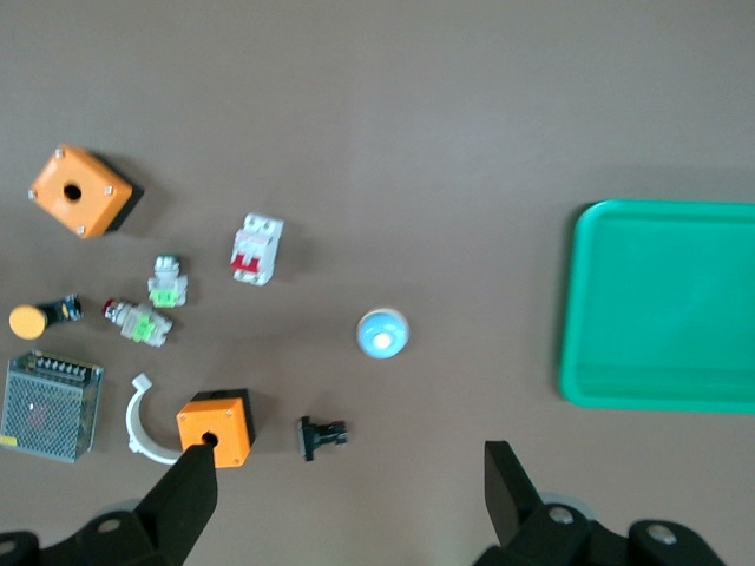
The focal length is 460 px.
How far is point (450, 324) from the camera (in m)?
0.597
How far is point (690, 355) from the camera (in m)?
0.596
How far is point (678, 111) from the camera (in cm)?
53.9
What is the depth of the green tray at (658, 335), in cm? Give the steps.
True size ≈ 26.8 cm
Opposite edges: (657, 409), (662, 201)
Apparent size = sqrt((662 - 657)^2 + (409 - 201)^2) = 208 px
Depth = focal length * true size / apparent size = 460 * 26.8 / 208 = 59.3 cm
